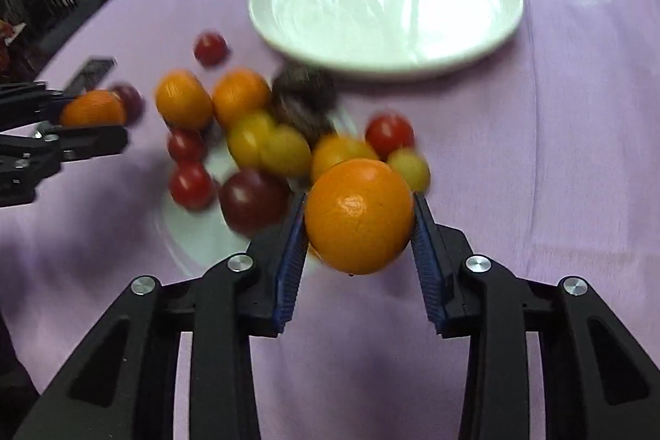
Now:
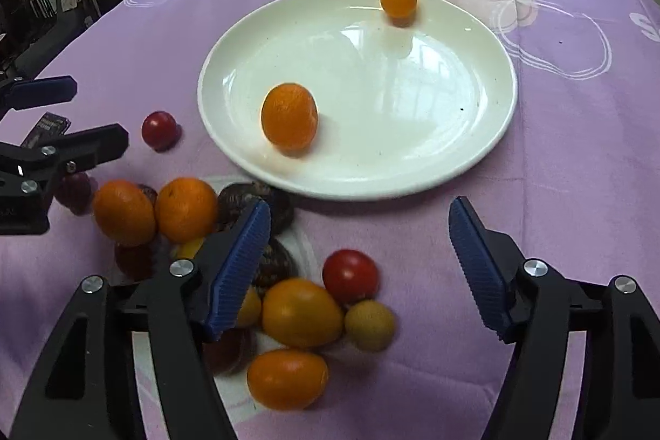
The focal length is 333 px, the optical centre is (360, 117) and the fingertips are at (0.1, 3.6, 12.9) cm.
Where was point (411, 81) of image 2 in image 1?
[432, 1]
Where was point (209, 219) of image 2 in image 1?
[262, 98]
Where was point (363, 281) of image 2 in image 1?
[401, 132]
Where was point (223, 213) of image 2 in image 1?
[275, 94]
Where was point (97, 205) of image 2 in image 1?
[158, 94]
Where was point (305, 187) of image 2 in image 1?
[347, 68]
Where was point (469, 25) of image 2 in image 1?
out of view
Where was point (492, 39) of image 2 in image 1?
out of view
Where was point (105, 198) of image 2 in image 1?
[168, 85]
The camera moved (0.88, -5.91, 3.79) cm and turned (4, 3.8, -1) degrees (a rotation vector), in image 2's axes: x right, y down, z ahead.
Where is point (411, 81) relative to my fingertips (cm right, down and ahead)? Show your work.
In image 1: (432, 1)
Lens distortion: too large to triangulate
Estimated depth ≈ 27.8 cm
Right of the camera = (x - centre x) · depth / focal length = (411 - 360) · 27.8 / 333 = 4.3 cm
Down from the camera = (y - centre y) · depth / focal length = (81 - 117) · 27.8 / 333 = -3.0 cm
Offset = (right, down, depth) - fingertips = (4.3, -3.0, 27.8) - (0.1, 3.6, 12.9) = (4.2, -6.6, 14.9) cm
Between the fingers? no
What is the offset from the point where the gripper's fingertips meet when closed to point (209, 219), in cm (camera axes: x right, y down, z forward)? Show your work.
In image 1: (262, 98)
Lens distortion: too large to triangulate
Estimated depth ≈ 17.6 cm
Right of the camera ≈ -8.9 cm
Down from the camera ≈ 6.1 cm
Offset = (right, down, depth) - fingertips = (-8.9, 6.1, 17.6) - (0.1, 3.6, 12.9) = (-9.0, 2.5, 4.7) cm
Between the fingers? no
